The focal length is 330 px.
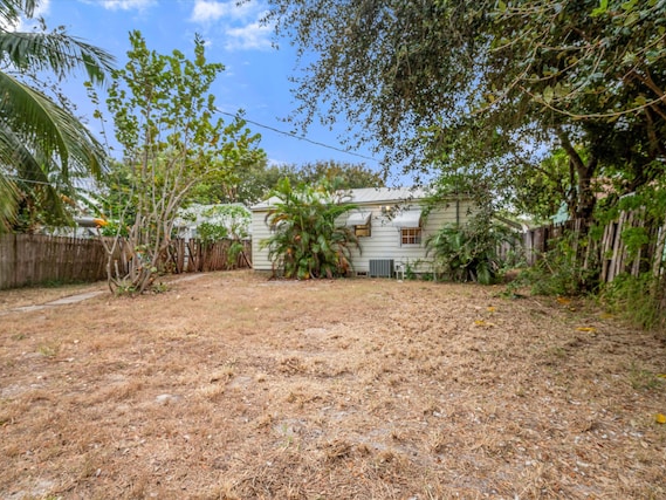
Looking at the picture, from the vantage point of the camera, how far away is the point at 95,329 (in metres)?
3.44

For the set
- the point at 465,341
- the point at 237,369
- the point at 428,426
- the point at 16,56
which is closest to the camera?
the point at 428,426

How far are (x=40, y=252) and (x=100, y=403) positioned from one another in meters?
7.27

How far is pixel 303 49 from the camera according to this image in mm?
3049

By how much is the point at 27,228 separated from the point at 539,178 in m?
11.0

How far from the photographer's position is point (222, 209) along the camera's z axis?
499 inches

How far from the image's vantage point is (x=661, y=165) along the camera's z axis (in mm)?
3478

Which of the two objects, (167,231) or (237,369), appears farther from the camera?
(167,231)

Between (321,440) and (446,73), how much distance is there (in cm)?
268

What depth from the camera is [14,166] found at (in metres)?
5.71

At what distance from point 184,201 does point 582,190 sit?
25.0 ft

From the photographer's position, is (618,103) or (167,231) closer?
(618,103)

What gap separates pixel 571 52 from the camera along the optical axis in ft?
7.23

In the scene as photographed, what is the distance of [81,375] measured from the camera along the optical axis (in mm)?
2251

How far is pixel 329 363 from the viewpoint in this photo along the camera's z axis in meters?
2.53

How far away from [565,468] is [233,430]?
1435 millimetres

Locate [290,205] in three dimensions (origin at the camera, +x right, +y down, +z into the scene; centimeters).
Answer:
(-108, -112, 836)

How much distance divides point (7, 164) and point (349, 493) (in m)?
7.25

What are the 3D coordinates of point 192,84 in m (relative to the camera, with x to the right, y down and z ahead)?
(-2.15, -2.52, 5.02)

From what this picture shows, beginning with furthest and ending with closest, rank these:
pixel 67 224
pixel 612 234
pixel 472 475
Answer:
1. pixel 67 224
2. pixel 612 234
3. pixel 472 475

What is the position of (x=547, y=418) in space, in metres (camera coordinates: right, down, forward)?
(1.09, 0.86, 1.72)

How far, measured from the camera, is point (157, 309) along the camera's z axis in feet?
14.7

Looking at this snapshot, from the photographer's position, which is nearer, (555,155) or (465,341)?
(465,341)
